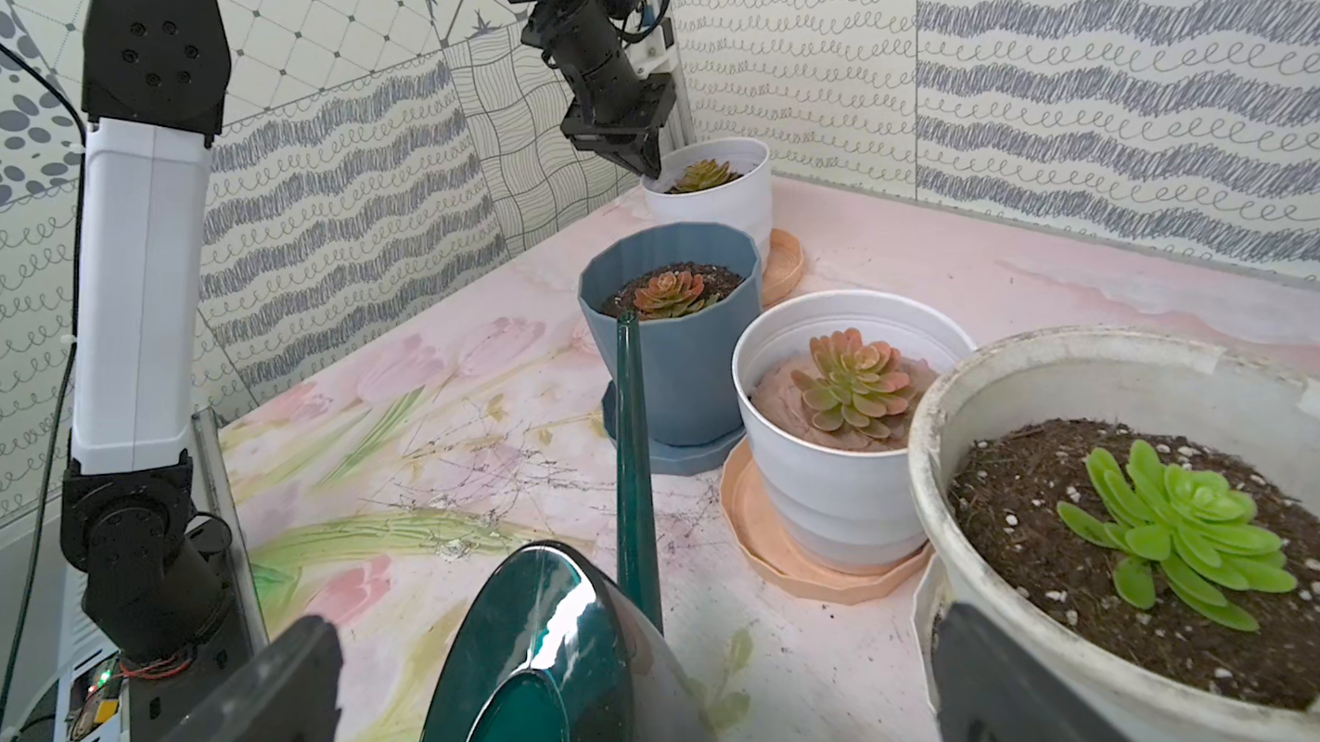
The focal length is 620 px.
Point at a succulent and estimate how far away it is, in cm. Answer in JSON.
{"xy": [1184, 519], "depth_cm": 22.3}
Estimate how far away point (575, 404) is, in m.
0.562
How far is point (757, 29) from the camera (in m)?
0.813
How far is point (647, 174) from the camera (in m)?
0.631
